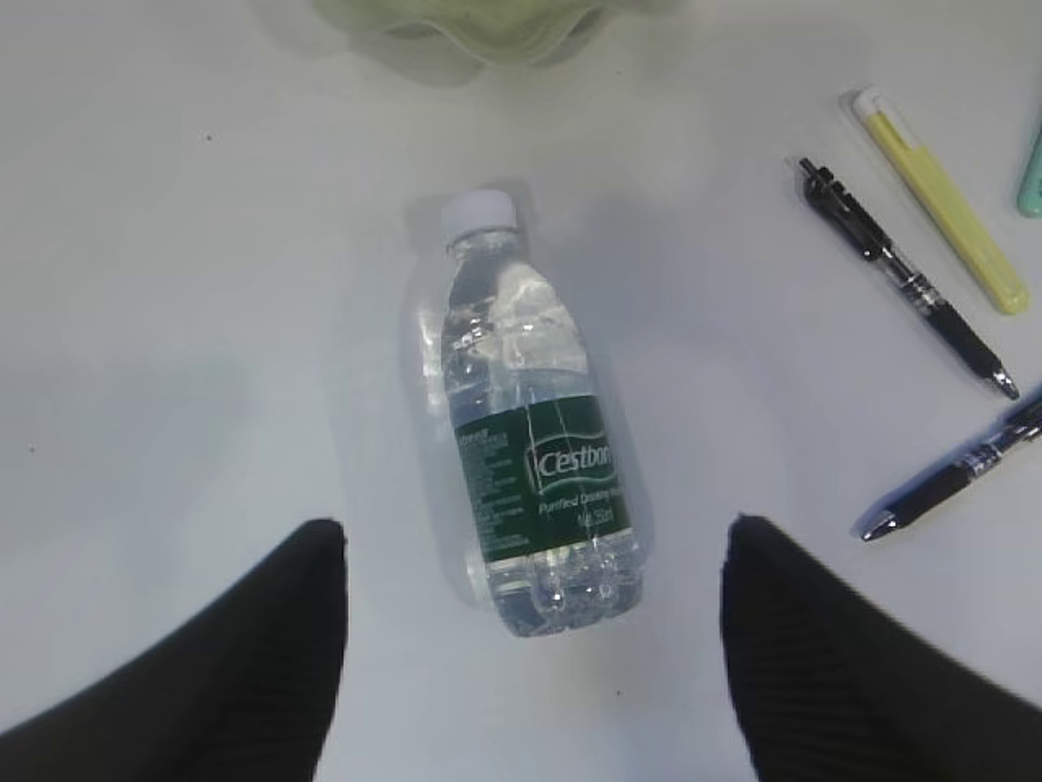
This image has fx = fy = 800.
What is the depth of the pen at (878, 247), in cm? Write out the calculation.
True size ≈ 13.9 cm
Edge pixels: (802, 170), (1017, 389)
Size in the image = √((1017 - 802)² + (389 - 170)²) = 307 px
Distance from the camera = focal length · true size / size in the image = 800 · 13.9 / 307 = 36.2 cm
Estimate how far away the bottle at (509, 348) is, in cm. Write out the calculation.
True size ≈ 17.4 cm
Edge pixels: (470, 192), (579, 625)
Size in the image = √((579 - 470)² + (625 - 192)²) = 447 px
Distance from the camera = focal length · true size / size in the image = 800 · 17.4 / 447 = 31.1 cm
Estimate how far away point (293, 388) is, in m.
0.35
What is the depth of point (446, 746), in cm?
32.8
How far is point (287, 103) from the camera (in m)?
0.37
